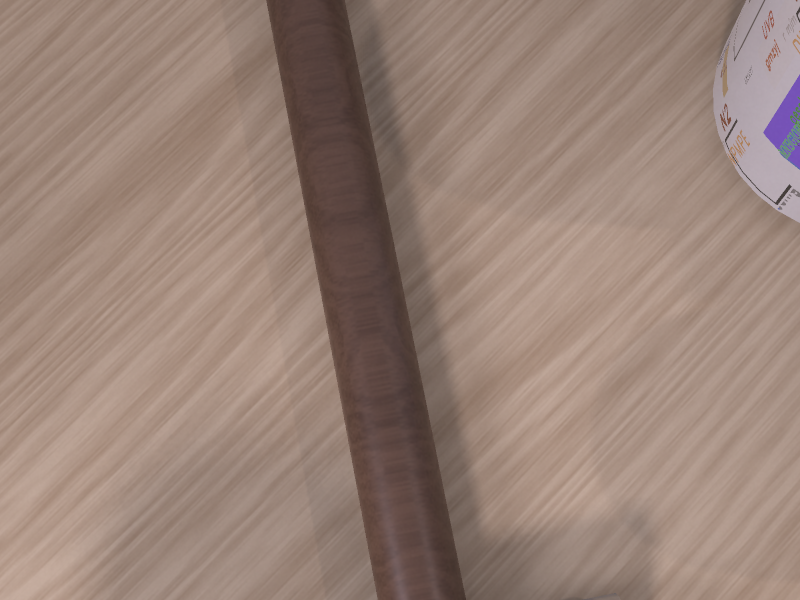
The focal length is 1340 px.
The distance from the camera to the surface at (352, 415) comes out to 39.3 cm.
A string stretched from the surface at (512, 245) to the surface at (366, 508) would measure 9.8 cm.
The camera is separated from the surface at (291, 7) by 42.2 cm.
